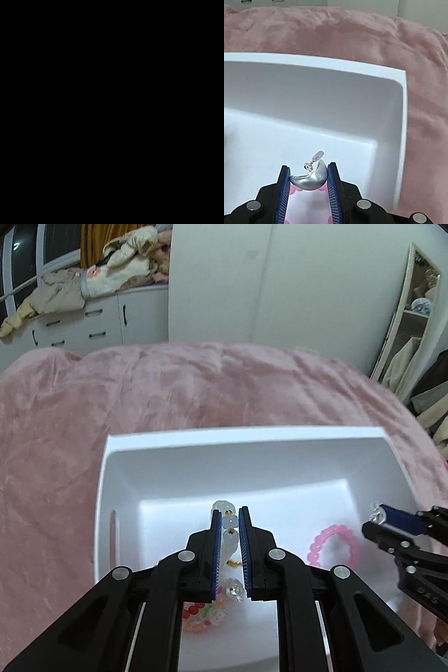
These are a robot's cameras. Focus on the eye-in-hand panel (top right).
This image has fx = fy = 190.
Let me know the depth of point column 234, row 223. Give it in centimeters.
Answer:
Around 5.7 centimeters
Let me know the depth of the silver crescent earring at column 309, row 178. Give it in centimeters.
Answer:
Around 10.8 centimeters
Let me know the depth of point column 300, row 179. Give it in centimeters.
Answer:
Around 10.8 centimeters
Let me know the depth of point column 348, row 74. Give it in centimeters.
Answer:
Around 14.8 centimeters
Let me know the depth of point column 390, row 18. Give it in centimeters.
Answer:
Around 40.6 centimeters
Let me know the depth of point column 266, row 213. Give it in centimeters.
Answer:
Around 7.0 centimeters
